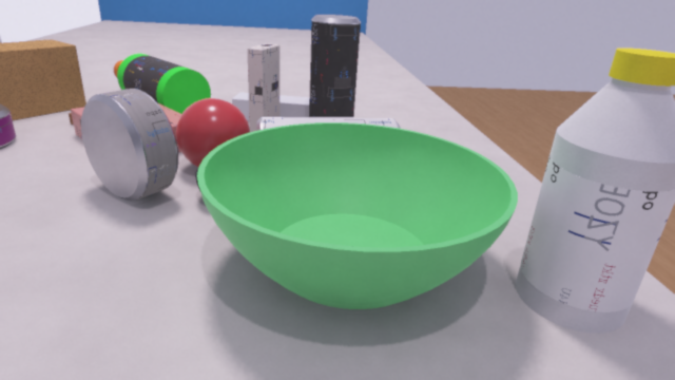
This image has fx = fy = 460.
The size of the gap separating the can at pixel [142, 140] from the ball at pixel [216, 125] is 29 mm.
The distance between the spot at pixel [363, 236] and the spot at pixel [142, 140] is 173 mm.
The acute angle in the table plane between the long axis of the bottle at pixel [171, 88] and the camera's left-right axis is 44°.
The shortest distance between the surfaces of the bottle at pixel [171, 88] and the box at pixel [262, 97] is 74 mm.
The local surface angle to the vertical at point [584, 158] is 0°.
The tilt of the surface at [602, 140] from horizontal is 58°.
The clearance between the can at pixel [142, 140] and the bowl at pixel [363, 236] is 60 mm.
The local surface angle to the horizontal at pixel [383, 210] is 47°.
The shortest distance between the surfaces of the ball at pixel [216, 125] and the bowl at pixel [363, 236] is 68 mm.
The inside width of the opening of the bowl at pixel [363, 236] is 183 mm.
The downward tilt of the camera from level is 25°.
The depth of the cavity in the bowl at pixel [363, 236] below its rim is 62 mm.
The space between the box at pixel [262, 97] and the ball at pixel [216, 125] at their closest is 71 mm.
